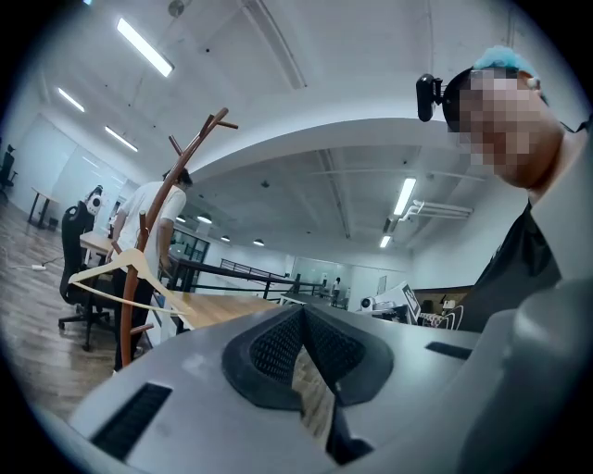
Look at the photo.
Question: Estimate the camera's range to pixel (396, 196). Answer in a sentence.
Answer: In camera coordinates, pixel (396, 196) has a depth of 280.9 cm.

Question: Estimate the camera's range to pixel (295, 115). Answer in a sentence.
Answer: In camera coordinates, pixel (295, 115) has a depth of 100.6 cm.

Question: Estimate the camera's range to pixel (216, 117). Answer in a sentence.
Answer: In camera coordinates, pixel (216, 117) has a depth of 41.9 cm.

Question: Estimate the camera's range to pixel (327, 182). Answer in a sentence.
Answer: In camera coordinates, pixel (327, 182) has a depth of 306.8 cm.

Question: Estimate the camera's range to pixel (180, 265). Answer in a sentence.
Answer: In camera coordinates, pixel (180, 265) has a depth of 108.4 cm.

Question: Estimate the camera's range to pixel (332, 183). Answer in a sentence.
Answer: In camera coordinates, pixel (332, 183) has a depth of 305.7 cm.

